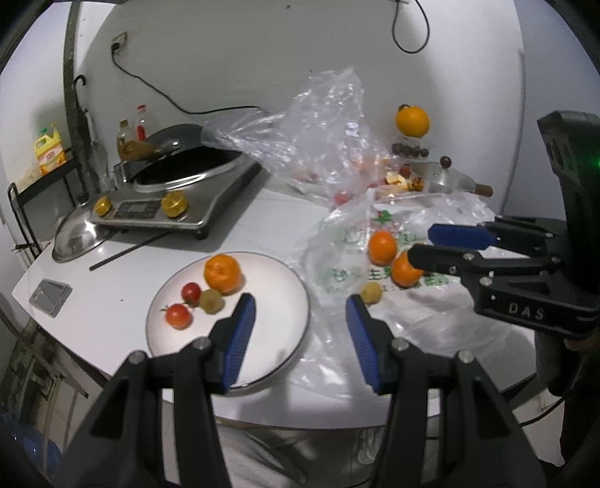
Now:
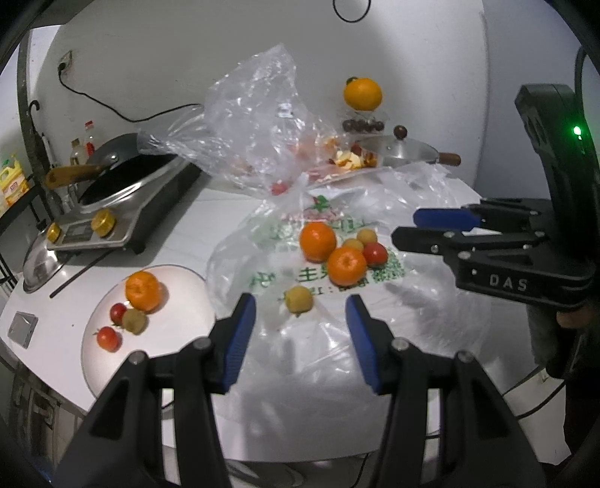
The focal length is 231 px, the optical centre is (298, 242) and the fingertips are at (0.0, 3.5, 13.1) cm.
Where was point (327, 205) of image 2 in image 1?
[390, 219]
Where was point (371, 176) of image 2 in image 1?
[427, 199]
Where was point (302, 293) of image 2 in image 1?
[375, 288]
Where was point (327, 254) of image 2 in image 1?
[390, 259]
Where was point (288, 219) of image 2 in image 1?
[356, 227]
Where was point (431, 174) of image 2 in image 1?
[475, 204]
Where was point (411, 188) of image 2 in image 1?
[458, 213]
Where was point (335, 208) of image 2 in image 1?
[396, 222]
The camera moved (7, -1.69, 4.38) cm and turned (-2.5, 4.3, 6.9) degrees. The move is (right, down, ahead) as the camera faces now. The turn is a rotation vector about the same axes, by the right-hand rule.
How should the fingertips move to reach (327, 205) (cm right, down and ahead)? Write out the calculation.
Match in image 1: (390, 219)
Lens distortion: too large to triangulate
Estimated depth ≈ 29.6 cm
Right of the camera = (x − centre x) × depth / focal length = (327 − 298) × 29.6 / 231 = 3.7 cm
Down from the camera = (y − centre y) × depth / focal length = (205 − 242) × 29.6 / 231 = -4.7 cm
Offset = (right, down, depth) − fingertips = (3.7, -4.7, 29.6) − (0.0, 3.5, 13.1) = (3.7, -8.2, 16.5) cm
Would the fingertips close on that exact spot? no
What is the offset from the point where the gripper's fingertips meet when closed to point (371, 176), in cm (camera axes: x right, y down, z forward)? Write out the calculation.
Match in image 1: (427, 199)
Lens distortion: too large to triangulate
Estimated depth ≈ 27.2 cm
Right of the camera ≈ 9.1 cm
Down from the camera ≈ -8.3 cm
Offset = (right, down, depth) − fingertips = (9.1, -8.3, 27.2) − (0.0, 3.5, 13.1) = (9.1, -11.8, 14.1) cm
Would the fingertips close on that exact spot? no
